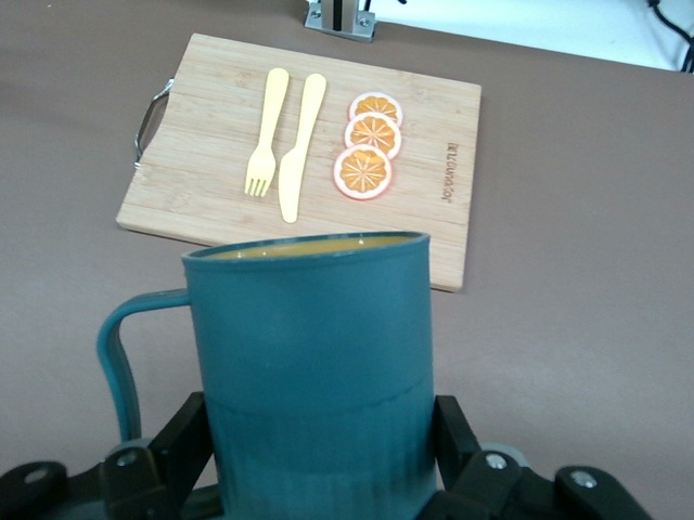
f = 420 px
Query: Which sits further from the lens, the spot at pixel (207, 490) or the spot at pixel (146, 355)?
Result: spot at pixel (146, 355)
